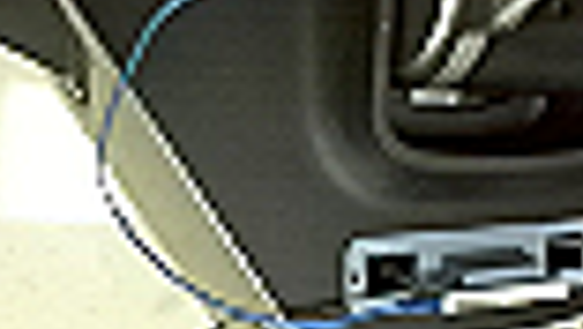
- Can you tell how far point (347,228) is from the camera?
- about 43.7 centimetres
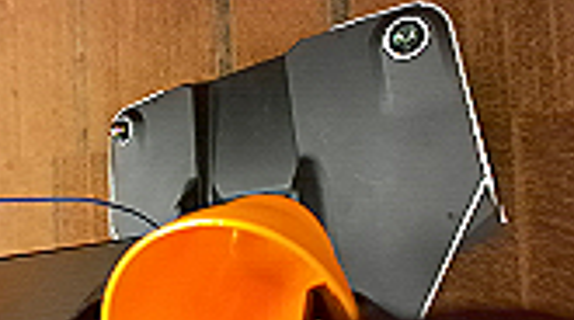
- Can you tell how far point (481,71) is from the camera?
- about 59.8 centimetres
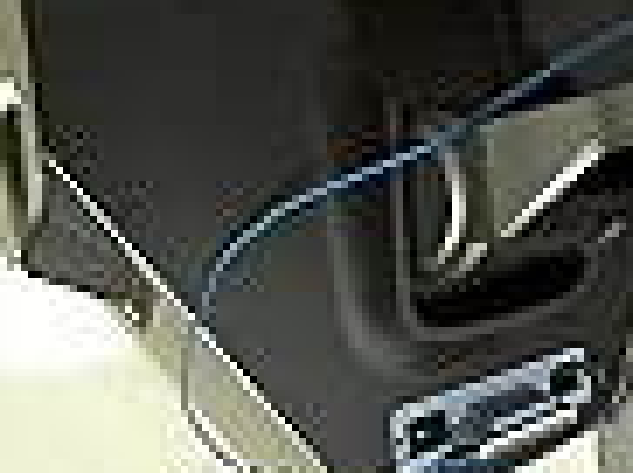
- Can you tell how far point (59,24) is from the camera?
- about 40.4 centimetres
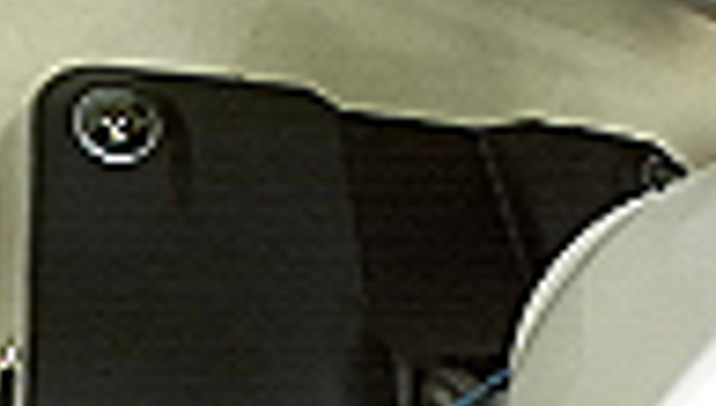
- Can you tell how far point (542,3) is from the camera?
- about 114.4 centimetres
